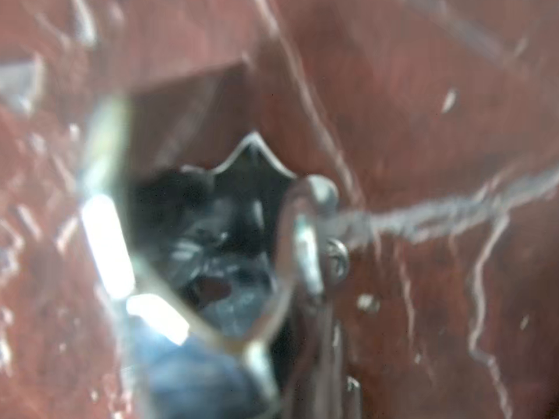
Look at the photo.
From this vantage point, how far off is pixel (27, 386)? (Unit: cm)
8.9 centimeters
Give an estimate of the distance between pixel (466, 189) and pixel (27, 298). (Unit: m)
0.084 meters
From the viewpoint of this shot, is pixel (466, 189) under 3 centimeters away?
no
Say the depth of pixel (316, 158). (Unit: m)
0.066 meters
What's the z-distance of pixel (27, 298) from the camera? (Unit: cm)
8.1 centimeters
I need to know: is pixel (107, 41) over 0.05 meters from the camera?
yes
